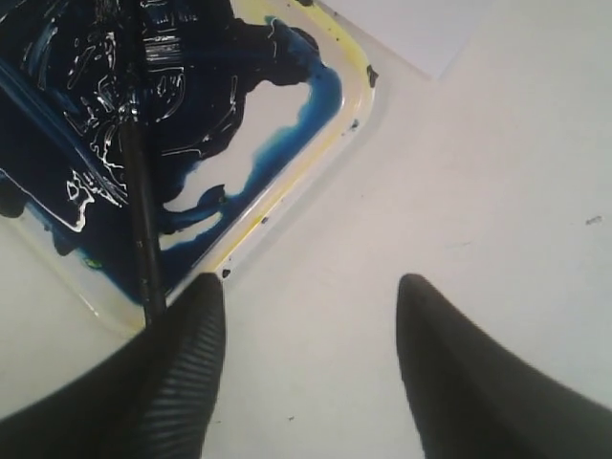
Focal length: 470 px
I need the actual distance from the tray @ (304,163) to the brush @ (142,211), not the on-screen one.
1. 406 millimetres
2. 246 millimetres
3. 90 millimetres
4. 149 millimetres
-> 3
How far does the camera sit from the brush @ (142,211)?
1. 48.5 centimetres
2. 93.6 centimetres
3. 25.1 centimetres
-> 3
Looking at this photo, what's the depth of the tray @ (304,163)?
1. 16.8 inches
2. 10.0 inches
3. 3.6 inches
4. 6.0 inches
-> 2
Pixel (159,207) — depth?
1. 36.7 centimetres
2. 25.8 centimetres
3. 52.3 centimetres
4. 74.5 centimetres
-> 2
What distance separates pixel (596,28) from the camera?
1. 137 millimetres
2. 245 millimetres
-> 2
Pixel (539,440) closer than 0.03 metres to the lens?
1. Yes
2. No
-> 2
